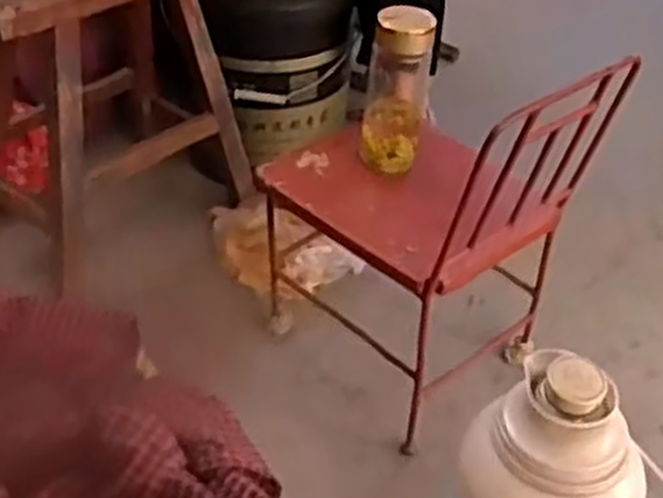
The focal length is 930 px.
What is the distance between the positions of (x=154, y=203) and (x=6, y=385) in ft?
2.819

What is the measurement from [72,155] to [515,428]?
0.698 metres

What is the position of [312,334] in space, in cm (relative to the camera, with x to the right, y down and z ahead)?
(-2.5, 11.5, 128.8)

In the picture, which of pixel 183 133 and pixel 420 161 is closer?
pixel 420 161

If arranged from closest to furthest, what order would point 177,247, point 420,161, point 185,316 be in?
point 420,161
point 185,316
point 177,247

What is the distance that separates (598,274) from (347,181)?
0.493 m

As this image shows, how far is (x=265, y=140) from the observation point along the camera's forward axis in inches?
57.76

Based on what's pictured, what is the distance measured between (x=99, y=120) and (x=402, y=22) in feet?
2.160

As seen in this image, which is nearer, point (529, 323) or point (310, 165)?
point (310, 165)

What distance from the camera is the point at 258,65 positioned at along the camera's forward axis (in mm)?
1393

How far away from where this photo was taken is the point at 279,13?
134.8 cm

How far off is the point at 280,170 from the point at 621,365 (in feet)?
1.701

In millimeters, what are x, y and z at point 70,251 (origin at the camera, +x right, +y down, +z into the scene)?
(-337, 2, 1237)

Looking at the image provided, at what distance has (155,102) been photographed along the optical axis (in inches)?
57.61

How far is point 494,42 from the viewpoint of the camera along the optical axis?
6.856 feet

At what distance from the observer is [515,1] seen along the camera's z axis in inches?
91.65

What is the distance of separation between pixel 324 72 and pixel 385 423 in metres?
0.553

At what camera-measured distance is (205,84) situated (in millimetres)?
1311

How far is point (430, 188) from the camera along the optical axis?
3.698 feet

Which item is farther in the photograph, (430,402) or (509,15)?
(509,15)

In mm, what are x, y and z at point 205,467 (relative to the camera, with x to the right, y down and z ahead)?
(-91, 158, 706)

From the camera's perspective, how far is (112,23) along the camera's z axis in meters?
1.458

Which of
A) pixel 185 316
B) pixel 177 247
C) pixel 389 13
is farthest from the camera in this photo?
pixel 177 247
